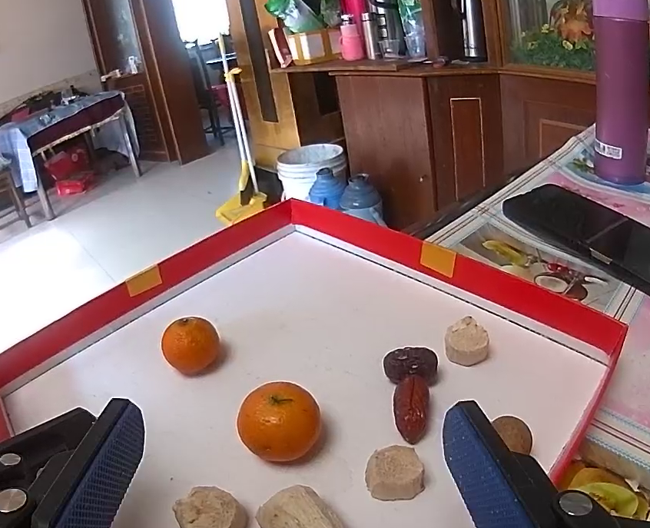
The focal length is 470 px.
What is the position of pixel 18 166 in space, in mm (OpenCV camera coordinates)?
(-2205, -735, 2866)

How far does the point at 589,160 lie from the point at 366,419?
0.44 meters

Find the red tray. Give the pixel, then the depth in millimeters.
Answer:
[592,374], 216 millimeters

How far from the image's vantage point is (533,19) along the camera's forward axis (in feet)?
4.07

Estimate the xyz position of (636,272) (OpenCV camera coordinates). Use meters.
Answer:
(0.218, 0.004, 0.278)

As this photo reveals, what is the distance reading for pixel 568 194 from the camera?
15.05 inches

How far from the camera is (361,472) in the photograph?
0.615ft

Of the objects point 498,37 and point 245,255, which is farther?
point 498,37

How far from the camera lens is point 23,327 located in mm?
1807

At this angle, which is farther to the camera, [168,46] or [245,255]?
[168,46]

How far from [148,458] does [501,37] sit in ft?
4.94

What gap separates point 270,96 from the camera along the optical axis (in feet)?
7.14

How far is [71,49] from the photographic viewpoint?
4.01m

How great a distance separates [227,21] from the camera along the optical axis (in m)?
2.13

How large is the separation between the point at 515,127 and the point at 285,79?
1.09m

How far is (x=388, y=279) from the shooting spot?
30.8 cm

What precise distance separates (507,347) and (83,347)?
0.26 m

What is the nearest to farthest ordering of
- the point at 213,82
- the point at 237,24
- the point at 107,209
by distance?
the point at 237,24, the point at 107,209, the point at 213,82
